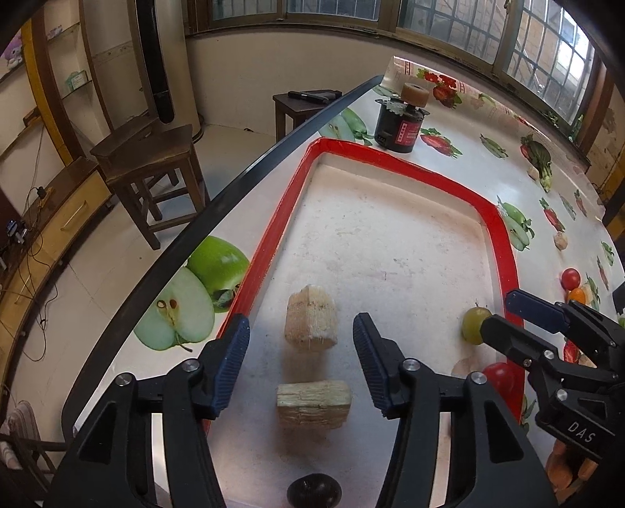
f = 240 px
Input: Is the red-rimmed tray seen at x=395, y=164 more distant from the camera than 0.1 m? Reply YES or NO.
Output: YES
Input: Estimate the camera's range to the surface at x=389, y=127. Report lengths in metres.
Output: ~0.254 m
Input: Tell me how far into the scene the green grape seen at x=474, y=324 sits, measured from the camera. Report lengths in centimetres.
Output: ~13.2 cm
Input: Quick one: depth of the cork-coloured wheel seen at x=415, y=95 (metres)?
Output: ~0.211 m
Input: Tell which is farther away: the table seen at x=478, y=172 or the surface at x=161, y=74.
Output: The surface at x=161, y=74
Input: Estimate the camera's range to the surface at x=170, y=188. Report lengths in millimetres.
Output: ~1275 mm
